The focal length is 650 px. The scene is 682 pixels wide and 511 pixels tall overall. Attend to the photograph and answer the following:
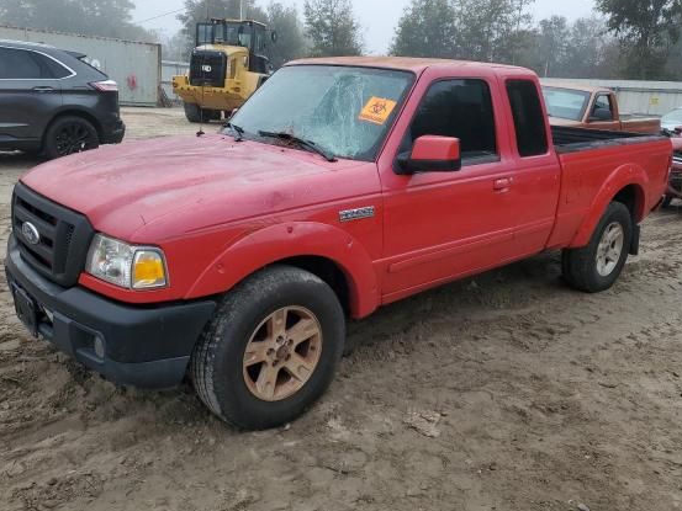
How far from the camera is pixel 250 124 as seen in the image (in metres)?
4.29

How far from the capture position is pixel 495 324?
16.1ft

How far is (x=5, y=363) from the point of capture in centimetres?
380

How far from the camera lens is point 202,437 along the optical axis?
3235mm

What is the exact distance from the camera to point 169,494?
2.84 metres

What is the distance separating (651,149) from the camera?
5.85m

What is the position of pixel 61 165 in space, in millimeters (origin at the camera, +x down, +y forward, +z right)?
(-502, 3623, -1561)

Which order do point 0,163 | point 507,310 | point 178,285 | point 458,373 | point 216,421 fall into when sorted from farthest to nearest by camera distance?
1. point 0,163
2. point 507,310
3. point 458,373
4. point 216,421
5. point 178,285

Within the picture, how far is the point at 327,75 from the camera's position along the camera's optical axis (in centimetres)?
422

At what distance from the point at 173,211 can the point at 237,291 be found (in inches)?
19.0

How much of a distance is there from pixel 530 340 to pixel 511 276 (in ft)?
4.72

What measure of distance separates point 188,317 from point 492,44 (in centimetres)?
5313

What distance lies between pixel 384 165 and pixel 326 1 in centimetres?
4669

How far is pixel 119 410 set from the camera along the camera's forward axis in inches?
135

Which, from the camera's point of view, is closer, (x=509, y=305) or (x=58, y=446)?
(x=58, y=446)

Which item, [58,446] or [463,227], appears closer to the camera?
[58,446]

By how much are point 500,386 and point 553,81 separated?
842cm

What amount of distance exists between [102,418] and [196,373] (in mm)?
674

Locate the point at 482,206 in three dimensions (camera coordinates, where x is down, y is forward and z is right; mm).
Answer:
(-318, 4214, 911)

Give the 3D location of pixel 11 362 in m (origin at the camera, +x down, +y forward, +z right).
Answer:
(0.63, 3.81, -1.92)

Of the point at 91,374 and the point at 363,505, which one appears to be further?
the point at 91,374

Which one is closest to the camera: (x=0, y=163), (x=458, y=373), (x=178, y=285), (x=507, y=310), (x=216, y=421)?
(x=178, y=285)

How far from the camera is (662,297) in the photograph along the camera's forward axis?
578 cm
